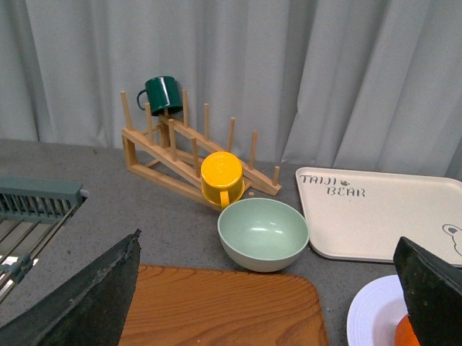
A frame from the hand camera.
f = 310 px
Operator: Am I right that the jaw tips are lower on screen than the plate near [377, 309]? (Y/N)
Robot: N
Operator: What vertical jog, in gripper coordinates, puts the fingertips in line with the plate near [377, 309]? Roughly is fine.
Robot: down 0.26 meters
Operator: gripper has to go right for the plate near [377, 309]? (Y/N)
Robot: Y
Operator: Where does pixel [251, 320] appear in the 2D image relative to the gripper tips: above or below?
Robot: below
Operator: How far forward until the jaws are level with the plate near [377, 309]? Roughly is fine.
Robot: 0.18 meters
